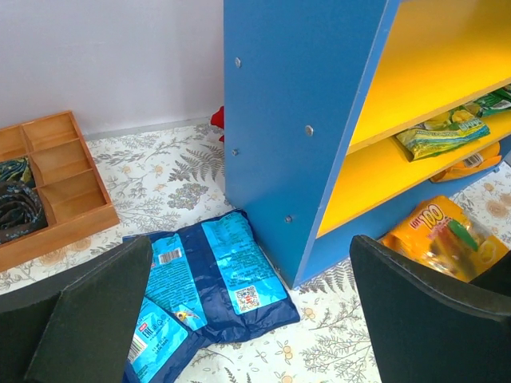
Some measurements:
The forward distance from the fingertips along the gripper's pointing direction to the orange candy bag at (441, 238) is 192 mm.
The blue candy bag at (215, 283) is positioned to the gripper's left.
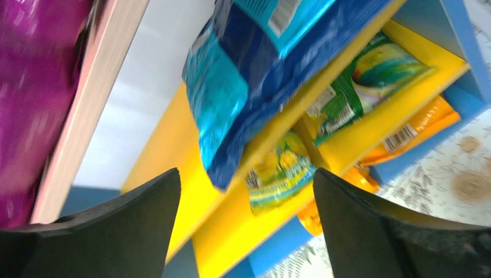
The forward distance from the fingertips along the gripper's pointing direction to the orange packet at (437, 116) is 134 mm.
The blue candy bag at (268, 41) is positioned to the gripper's right.
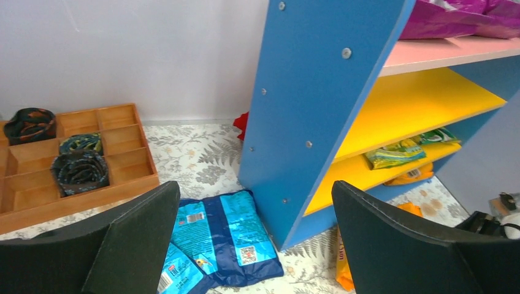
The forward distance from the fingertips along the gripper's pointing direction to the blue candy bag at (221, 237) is 103 mm.
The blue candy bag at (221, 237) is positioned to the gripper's left.
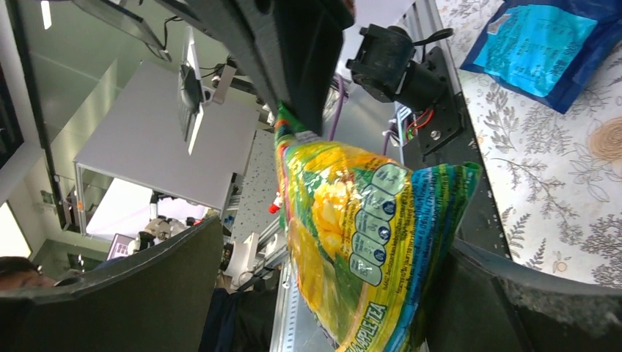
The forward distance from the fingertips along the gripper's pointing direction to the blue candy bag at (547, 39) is 218 mm.
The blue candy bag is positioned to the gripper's right.
